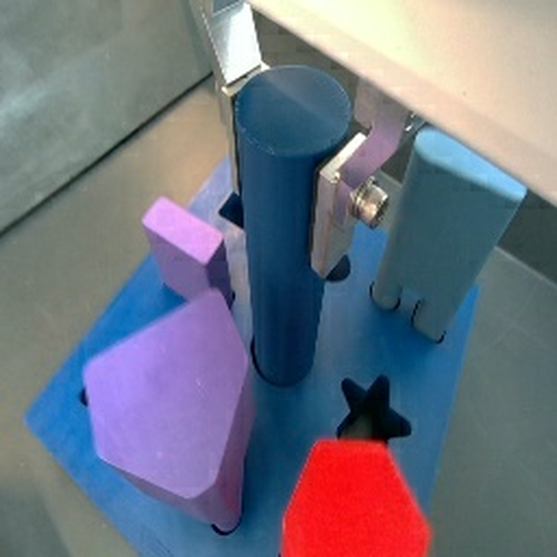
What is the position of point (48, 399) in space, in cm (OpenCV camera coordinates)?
(-14.4, 5.9, 21.7)

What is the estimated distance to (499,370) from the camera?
274 mm

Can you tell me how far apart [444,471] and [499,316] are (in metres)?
0.122

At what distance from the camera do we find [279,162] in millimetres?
106

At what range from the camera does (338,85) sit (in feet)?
0.397

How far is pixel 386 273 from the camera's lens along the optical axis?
22.5 centimetres

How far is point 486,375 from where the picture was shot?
10.74 inches

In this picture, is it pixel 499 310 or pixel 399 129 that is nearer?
pixel 399 129

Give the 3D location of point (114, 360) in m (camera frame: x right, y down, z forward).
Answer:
(-0.055, 0.021, 0.118)

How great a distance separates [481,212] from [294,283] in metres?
0.097

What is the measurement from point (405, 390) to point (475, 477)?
0.082m

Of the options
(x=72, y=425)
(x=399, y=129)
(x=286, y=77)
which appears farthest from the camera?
(x=72, y=425)

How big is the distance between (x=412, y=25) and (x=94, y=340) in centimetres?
23.8

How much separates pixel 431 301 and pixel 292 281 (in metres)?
0.115

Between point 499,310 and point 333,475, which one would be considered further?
point 499,310

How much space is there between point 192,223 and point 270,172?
0.115 meters

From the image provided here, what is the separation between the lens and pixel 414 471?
19.6cm

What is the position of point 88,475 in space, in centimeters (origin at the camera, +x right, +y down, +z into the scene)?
(-10.7, 8.6, 19.6)

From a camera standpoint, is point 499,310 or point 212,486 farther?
point 499,310

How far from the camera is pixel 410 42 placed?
6.9cm

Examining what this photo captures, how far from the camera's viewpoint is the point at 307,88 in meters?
0.121

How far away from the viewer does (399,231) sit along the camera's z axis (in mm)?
200

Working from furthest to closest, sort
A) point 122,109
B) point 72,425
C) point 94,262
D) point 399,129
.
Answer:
1. point 122,109
2. point 94,262
3. point 72,425
4. point 399,129
